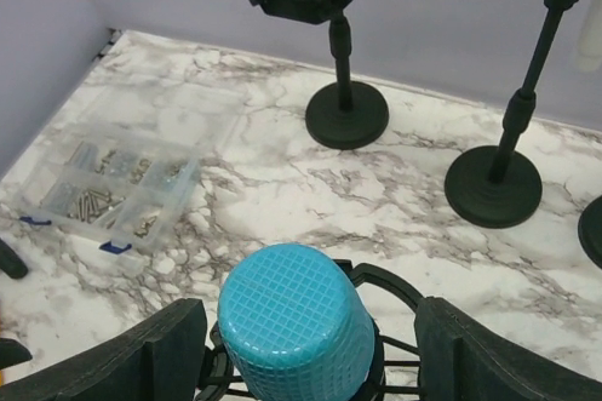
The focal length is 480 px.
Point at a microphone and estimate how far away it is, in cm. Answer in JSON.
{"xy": [294, 322], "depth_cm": 11.9}
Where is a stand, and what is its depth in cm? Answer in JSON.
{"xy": [491, 183], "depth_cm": 54.2}
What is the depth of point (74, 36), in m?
0.74
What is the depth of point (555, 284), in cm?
49.8
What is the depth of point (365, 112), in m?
0.61
